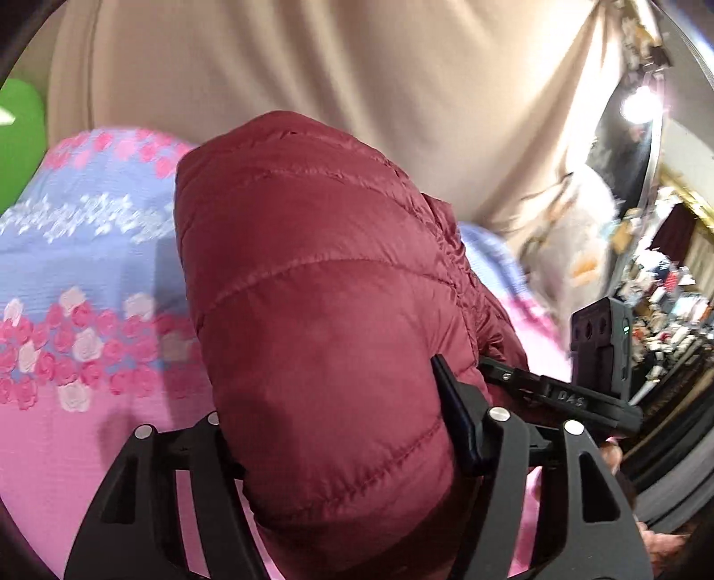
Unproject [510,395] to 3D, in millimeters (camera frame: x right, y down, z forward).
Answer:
(99, 66, 148)

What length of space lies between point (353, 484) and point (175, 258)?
35.3 centimetres

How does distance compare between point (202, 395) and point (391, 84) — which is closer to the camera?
point (202, 395)

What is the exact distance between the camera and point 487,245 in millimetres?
704

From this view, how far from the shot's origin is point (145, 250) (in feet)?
0.94

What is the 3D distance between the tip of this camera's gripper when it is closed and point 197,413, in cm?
17.8

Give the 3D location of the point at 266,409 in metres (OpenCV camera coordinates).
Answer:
(-0.024, 0.031, 0.066)

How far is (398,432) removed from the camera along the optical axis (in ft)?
0.23

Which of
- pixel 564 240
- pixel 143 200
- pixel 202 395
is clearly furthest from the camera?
pixel 564 240

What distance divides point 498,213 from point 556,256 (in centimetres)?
25.1

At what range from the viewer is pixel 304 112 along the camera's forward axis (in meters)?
0.37

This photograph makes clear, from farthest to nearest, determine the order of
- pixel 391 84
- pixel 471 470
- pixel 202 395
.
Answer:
1. pixel 391 84
2. pixel 202 395
3. pixel 471 470

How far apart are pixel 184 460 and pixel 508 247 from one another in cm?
90.2

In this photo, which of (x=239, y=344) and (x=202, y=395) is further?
(x=202, y=395)

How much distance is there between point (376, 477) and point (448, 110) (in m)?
0.59

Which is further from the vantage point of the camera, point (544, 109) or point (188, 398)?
point (544, 109)

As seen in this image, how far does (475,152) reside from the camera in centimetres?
56.3

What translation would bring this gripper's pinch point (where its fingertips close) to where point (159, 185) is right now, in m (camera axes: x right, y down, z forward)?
(-0.299, -0.198, 0.191)

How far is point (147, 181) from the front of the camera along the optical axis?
0.30 metres

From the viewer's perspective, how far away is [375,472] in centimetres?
6.3

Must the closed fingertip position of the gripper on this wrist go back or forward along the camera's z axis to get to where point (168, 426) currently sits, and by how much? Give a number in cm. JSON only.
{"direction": "forward", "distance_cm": 4.9}

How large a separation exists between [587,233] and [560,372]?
0.45 m

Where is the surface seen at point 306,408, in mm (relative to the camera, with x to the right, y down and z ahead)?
(-13, 31, 68)

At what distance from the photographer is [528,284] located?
0.78 m

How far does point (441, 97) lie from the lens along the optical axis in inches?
16.17

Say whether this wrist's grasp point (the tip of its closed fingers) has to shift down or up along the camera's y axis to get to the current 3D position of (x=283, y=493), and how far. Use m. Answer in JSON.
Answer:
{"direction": "down", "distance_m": 0.021}

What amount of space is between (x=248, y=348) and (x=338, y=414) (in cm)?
3.1
